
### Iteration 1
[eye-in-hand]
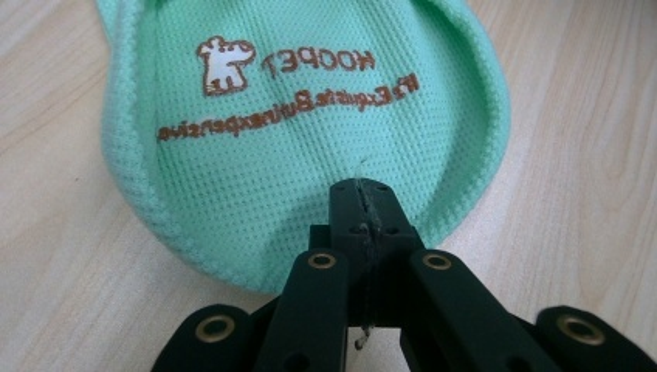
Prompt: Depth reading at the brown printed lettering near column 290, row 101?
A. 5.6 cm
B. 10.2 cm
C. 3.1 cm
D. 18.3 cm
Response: B

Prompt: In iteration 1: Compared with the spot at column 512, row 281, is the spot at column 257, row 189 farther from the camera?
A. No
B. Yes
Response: A


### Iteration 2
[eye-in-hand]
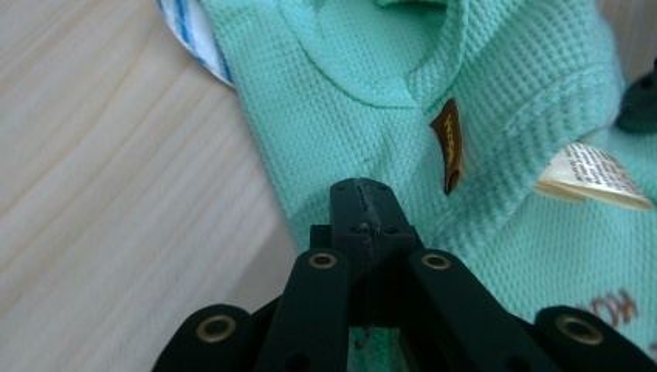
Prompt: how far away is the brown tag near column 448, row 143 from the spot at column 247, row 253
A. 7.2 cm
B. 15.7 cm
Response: A

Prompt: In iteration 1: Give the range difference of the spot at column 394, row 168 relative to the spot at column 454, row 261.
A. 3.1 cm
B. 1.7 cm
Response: A

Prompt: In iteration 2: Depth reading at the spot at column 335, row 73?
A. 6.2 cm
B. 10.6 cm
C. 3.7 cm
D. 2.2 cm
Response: B


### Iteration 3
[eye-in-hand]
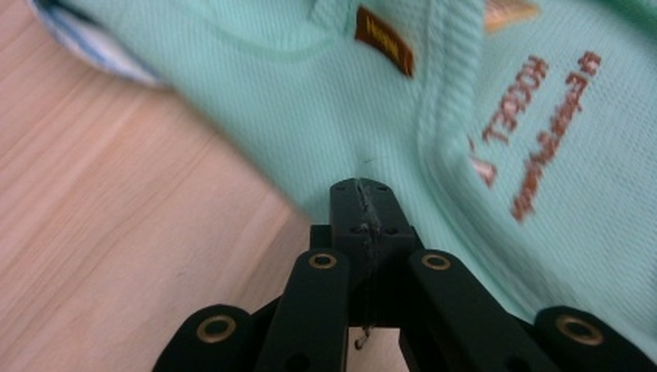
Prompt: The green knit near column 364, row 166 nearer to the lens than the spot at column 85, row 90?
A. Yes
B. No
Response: A


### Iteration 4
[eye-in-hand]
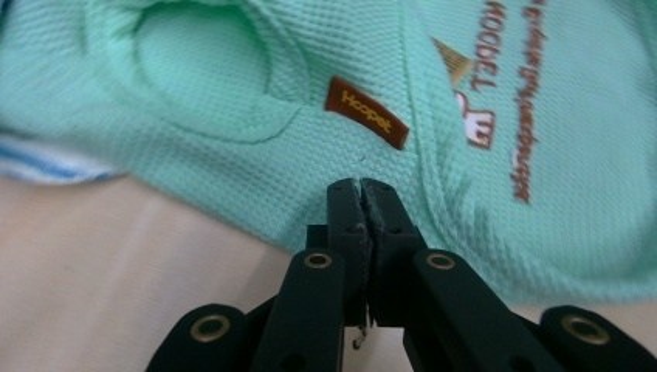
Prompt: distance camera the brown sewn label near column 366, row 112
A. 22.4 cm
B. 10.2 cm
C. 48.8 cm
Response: B

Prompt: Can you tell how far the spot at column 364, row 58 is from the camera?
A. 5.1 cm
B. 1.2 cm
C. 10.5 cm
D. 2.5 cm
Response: C

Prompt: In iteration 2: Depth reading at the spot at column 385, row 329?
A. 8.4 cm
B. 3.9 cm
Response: A


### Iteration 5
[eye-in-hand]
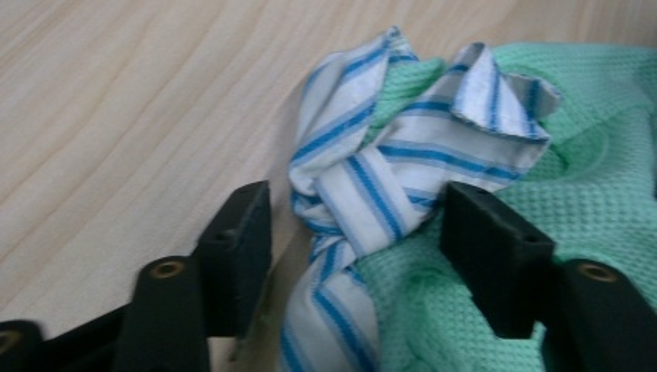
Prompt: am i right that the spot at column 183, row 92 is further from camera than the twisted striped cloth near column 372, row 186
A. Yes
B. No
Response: A

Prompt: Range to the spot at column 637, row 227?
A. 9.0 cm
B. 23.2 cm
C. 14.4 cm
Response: A


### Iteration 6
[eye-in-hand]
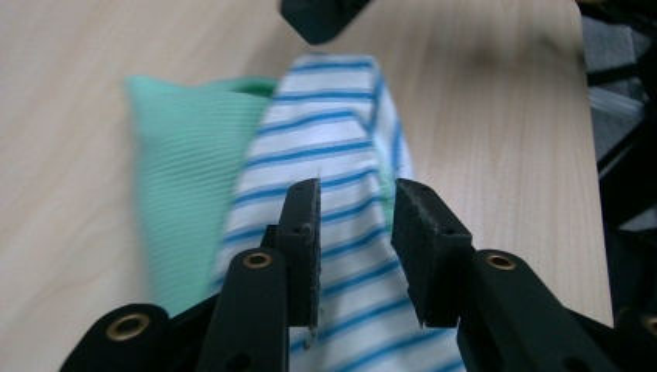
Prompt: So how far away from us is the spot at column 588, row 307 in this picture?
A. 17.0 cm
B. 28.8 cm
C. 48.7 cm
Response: A

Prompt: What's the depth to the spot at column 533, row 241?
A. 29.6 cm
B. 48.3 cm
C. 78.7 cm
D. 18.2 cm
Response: D

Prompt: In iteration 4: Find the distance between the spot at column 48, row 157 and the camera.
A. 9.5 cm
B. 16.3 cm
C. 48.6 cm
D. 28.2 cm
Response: A

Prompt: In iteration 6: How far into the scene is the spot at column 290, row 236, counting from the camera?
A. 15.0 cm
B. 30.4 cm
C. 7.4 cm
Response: C

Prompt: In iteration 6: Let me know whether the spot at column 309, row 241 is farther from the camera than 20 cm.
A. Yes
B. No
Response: B

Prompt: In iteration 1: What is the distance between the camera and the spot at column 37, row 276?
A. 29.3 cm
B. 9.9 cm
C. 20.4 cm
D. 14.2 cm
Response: B

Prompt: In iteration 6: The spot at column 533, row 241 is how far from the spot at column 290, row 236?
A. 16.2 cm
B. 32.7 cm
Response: A

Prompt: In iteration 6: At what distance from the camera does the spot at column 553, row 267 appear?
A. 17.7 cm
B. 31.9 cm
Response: A

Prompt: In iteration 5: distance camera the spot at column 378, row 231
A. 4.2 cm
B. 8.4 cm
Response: B

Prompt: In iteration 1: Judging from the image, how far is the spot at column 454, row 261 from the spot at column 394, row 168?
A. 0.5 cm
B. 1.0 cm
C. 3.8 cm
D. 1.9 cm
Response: C

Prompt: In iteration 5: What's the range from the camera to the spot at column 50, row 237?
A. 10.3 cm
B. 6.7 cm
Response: A

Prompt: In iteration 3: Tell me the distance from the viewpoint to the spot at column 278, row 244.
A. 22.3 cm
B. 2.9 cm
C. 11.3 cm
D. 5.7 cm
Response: C

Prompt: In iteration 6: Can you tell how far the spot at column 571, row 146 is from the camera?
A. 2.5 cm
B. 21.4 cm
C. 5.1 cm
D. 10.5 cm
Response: B

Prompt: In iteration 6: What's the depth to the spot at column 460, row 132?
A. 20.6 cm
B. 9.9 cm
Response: A

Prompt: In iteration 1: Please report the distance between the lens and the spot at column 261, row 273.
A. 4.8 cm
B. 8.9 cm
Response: B

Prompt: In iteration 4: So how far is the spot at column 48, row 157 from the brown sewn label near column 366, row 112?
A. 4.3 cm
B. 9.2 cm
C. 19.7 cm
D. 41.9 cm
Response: B

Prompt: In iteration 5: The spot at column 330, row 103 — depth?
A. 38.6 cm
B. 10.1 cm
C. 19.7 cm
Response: B

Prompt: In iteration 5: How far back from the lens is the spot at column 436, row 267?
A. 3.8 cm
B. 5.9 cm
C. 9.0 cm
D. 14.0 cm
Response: C

